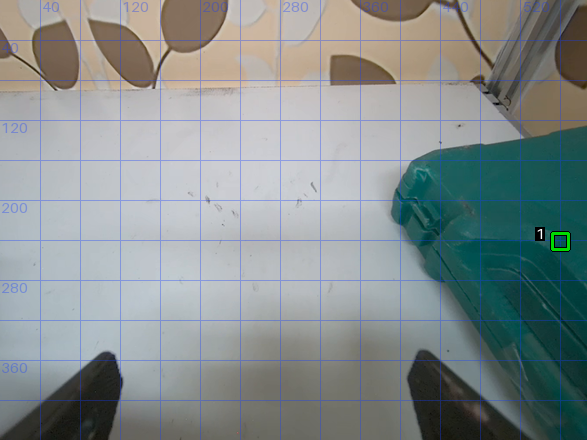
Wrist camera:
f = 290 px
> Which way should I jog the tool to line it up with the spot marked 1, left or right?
right
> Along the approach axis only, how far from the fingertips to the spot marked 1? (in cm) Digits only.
7.4
